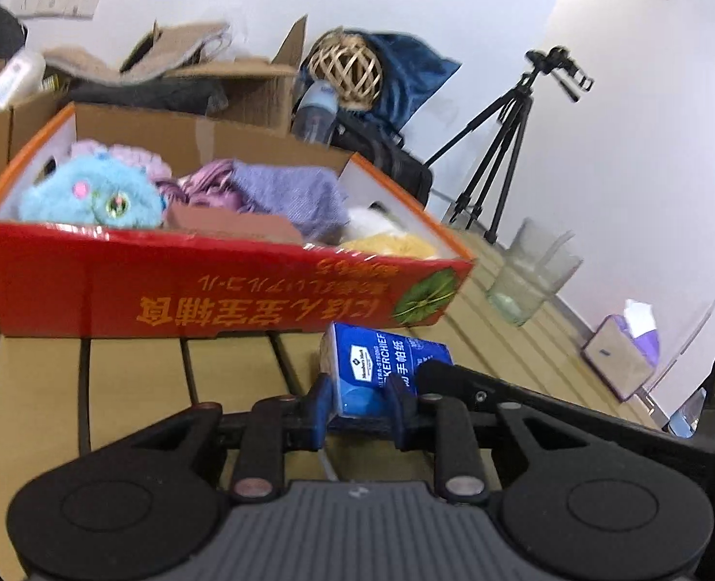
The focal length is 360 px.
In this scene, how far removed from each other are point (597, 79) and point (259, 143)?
7.242 feet

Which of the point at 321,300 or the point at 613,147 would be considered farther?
the point at 613,147

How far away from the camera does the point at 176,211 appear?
0.193 meters

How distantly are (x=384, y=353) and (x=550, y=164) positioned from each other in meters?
2.216

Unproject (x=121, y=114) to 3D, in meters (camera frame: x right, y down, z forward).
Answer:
(-0.230, -0.172, 0.266)

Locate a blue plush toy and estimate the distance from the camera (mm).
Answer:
(93, 196), 141 mm

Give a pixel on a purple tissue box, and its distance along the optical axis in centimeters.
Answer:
[621,355], 35.8 centimeters

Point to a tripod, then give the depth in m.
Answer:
[505, 128], 0.909 m

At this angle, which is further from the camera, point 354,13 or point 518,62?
point 518,62

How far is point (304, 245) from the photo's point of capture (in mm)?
190

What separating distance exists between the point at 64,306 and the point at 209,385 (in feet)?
0.289

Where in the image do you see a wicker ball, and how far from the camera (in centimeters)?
[348,72], 73.2 centimeters

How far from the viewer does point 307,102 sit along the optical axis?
55.3cm

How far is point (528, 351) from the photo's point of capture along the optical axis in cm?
35.2

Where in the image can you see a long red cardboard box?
(219,302)

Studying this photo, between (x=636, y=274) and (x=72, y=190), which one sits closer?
(x=72, y=190)

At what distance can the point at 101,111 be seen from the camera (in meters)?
0.253

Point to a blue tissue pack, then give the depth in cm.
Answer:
(389, 355), 17.9 cm

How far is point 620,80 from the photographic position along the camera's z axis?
1397 millimetres

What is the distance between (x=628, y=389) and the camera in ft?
1.130

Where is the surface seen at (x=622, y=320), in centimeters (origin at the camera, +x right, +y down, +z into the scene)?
(33.5, 3.7, 36.7)

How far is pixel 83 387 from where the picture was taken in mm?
133

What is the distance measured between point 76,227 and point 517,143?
3.290ft
